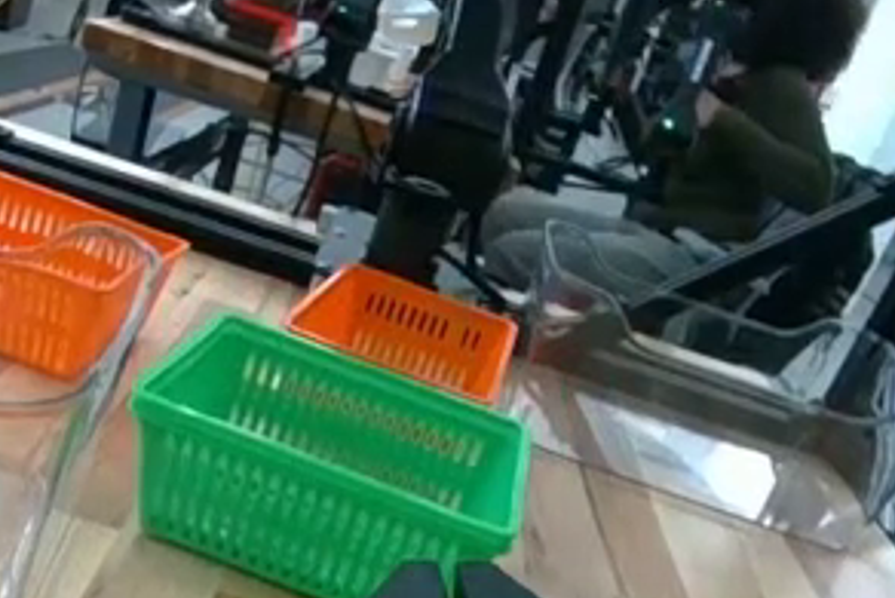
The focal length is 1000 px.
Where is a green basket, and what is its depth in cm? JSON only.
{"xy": [326, 473], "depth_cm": 37.0}
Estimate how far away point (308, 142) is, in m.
1.87
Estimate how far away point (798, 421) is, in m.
0.78
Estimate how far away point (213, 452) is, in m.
0.38
